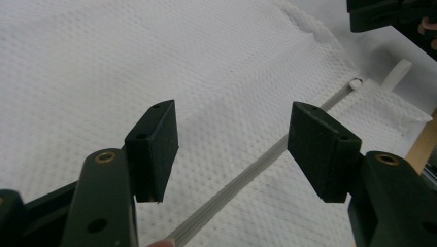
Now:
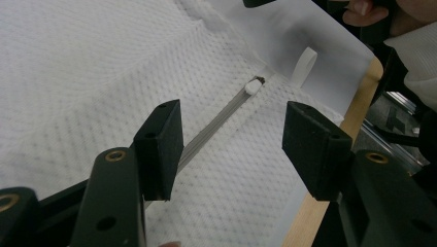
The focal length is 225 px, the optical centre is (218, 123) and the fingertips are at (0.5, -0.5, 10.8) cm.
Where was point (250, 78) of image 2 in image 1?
[351, 78]
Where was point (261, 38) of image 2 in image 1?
[354, 52]
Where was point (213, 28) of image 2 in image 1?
[320, 40]
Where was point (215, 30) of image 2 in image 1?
[322, 41]
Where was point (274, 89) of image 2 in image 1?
[370, 89]
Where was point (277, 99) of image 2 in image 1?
[373, 96]
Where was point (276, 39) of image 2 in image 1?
[364, 56]
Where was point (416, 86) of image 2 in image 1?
out of view
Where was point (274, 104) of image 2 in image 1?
[371, 100]
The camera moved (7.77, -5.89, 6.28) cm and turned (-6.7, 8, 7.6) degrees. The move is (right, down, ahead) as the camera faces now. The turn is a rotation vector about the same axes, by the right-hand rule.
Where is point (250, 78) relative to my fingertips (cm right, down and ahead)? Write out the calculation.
In image 1: (351, 78)
Lens distortion: small
With the camera's turn undone = (351, 78) rotated by (6.7, -8, -7.6) degrees = (307, 39)
Parallax in x = 307 - 250 = 57 px
Pixels from centre = 307 - 218 = 89 px
Depth = (focal length · move right - pixels from centre · move ahead) / parallax = (225 · 7.77 - 89 · 6.28) / 57 = (1748.25 - 558.92) / 57 = 1189.33 / 57 = 20.9 cm
Right of the camera = (x - centre x) · depth / focal length = (250 - 218) · 20.9 / 225 = 3.0 cm
Down from the camera = (y - centre y) · depth / focal length = (78 - 123) · 20.9 / 225 = -4.2 cm
From the fingertips = (right, down, depth) - fingertips = (3.0, -4.2, 20.9) - (0.5, -0.5, 10.8) = (2.5, -3.7, 10.1) cm
If I closed now, would that point be between the fingertips? no
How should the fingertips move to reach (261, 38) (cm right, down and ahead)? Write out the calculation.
In image 1: (354, 52)
Lens distortion: small
With the camera's turn undone = (354, 52) rotated by (6.7, -8, -7.6) degrees = (308, 13)
Parallax in x = 308 - 261 = 47 px
Pixels from centre = 308 - 218 = 90 px
Depth = (focal length · move right - pixels from centre · move ahead) / parallax = (225 · 7.77 - 90 · 6.28) / 47 = (1748.25 - 565.2) / 47 = 1183.05 / 47 = 25.2 cm
Right of the camera = (x - centre x) · depth / focal length = (261 - 218) · 25.2 / 225 = 4.8 cm
Down from the camera = (y - centre y) · depth / focal length = (38 - 123) · 25.2 / 225 = -9.5 cm
From the fingertips = (right, down, depth) - fingertips = (4.8, -9.5, 25.2) - (0.5, -0.5, 10.8) = (4.3, -9.0, 14.4) cm
If I closed now, would that point be between the fingertips? no
